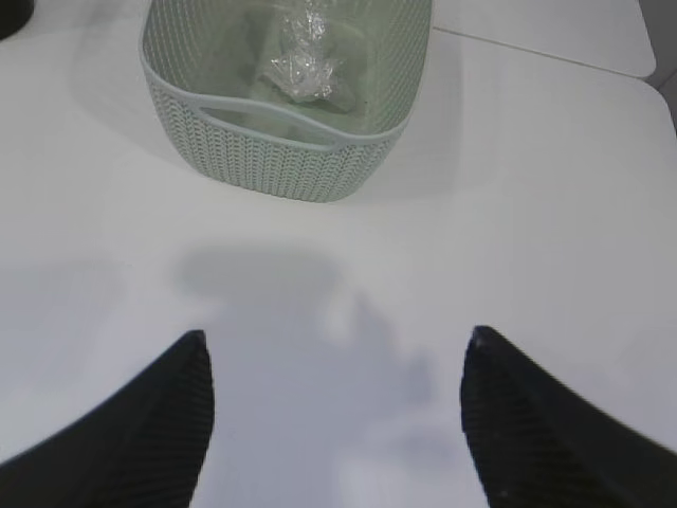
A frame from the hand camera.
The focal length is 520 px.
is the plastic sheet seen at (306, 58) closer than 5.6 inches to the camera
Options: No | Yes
No
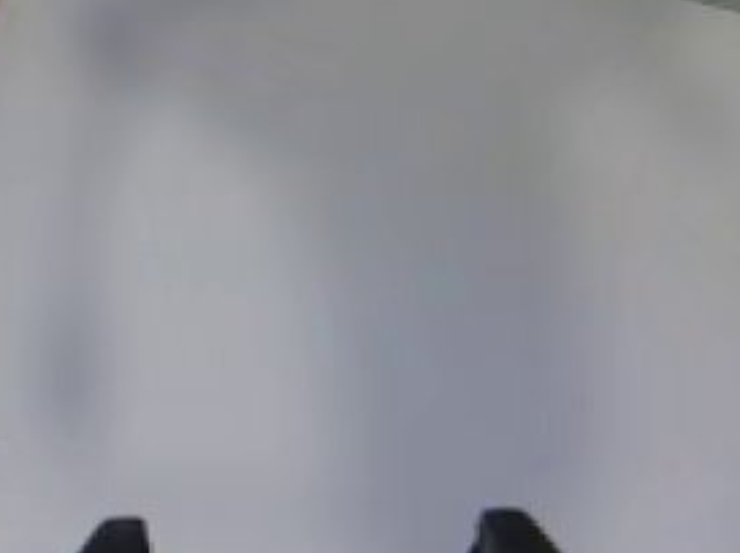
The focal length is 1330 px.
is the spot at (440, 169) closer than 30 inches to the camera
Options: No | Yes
Yes
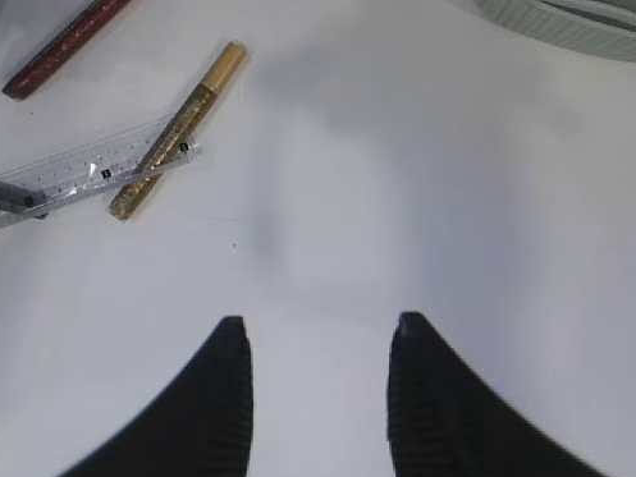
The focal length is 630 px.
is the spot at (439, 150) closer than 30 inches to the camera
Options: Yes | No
Yes
